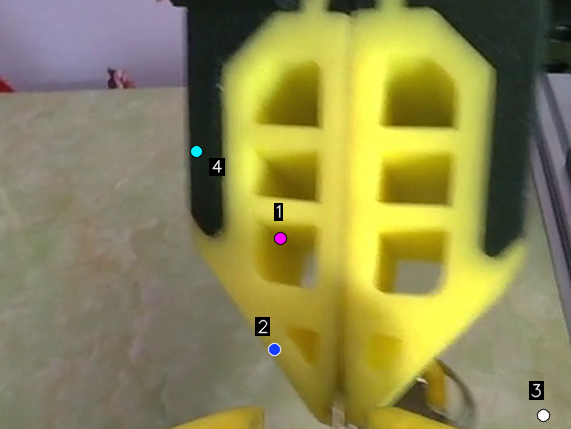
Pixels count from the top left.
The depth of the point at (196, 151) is 9.6 centimetres.
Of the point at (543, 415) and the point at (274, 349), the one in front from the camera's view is the point at (274, 349).
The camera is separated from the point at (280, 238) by 10.2 centimetres.
